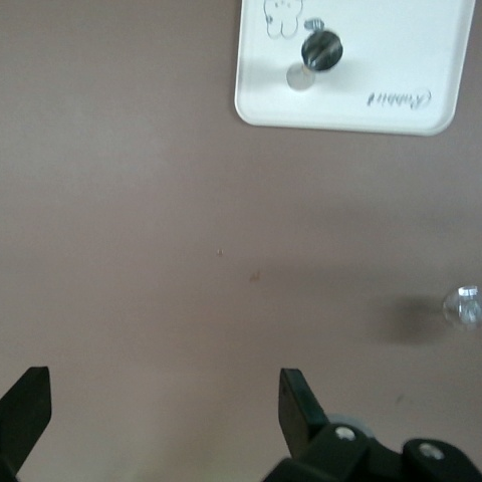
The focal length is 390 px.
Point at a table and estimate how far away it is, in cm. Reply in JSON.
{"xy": [167, 386], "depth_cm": 66.0}
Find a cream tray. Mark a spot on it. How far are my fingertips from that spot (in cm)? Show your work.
Where the fingertips would meet: at (164, 392), depth ≈ 16.4 cm
Cream tray: at (367, 111), depth ≈ 55.5 cm
Ahead = object depth − fingertip depth = 55.5 − 16.4 = 39.1 cm
Right of the fingertips ≈ 26.6 cm
Down from the fingertips ≈ -25.4 cm
Straight-line distance = √(ahead² + right² + down²) = √(39.1² + 26.6² + (-25.4)²) = 53.7 cm
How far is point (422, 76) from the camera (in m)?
0.541
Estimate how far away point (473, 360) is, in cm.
61.1
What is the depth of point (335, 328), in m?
0.619
